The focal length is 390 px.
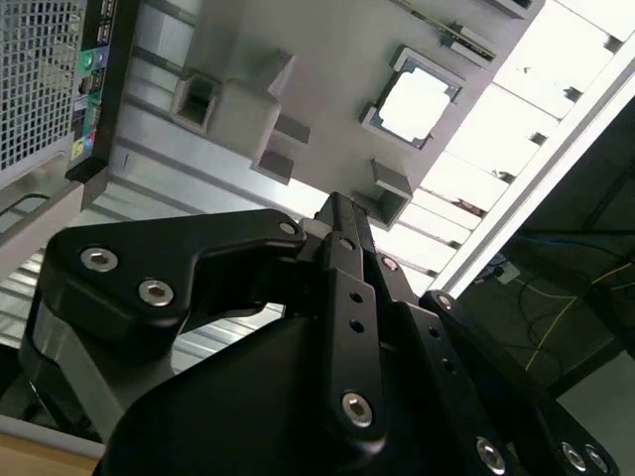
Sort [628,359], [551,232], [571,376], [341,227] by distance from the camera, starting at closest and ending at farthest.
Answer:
[341,227], [551,232], [628,359], [571,376]

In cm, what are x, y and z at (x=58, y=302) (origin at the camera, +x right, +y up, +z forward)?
(-4.5, -1.2, 6.8)

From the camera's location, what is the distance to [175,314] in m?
0.069

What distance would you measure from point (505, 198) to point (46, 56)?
363mm

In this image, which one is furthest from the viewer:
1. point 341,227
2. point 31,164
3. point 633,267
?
point 633,267

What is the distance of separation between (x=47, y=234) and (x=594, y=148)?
1.341 meters

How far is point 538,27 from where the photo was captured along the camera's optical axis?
285mm

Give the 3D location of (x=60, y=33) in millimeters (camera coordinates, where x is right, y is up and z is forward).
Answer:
(-149, 119, 227)

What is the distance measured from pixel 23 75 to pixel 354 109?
21.7 centimetres

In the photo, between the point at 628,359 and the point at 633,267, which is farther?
the point at 628,359

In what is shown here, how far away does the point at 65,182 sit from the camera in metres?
0.304

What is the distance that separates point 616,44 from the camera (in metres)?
0.291

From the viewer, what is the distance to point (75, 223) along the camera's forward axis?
0.391 metres

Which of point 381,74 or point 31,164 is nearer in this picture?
point 31,164

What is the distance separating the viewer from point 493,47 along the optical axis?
0.867 feet

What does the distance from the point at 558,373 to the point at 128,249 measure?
2.035 metres

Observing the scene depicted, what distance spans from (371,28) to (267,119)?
0.153 meters

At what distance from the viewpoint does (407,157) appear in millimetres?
335

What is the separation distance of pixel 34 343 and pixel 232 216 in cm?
5.1

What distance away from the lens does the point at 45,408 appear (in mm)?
1860

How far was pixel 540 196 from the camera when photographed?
35.4 centimetres

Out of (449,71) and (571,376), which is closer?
(449,71)

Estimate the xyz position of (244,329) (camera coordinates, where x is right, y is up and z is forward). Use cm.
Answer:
(-8.4, -11.0, 46.2)
